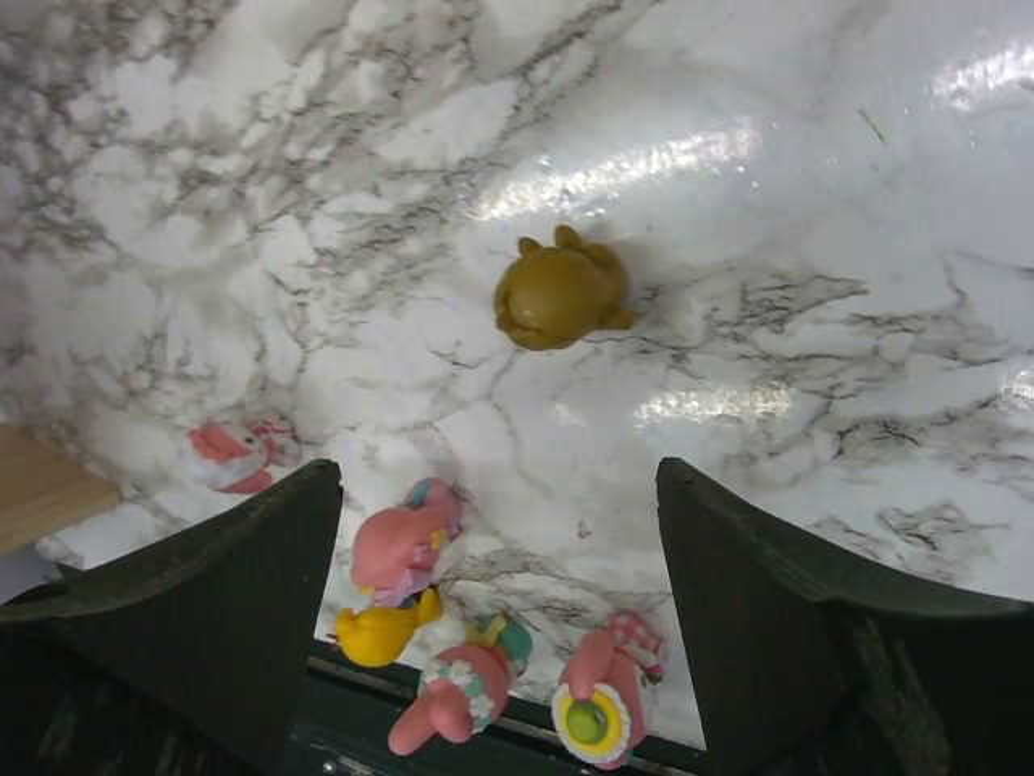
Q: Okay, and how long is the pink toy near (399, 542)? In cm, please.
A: 6.1 cm
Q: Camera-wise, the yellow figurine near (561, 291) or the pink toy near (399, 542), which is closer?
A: the yellow figurine
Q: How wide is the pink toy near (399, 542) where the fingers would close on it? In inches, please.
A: 1.5 in
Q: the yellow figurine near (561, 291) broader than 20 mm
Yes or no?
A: yes
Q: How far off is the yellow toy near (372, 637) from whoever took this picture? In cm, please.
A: 31.9 cm
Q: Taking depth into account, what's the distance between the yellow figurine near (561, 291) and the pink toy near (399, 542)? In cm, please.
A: 14.2 cm
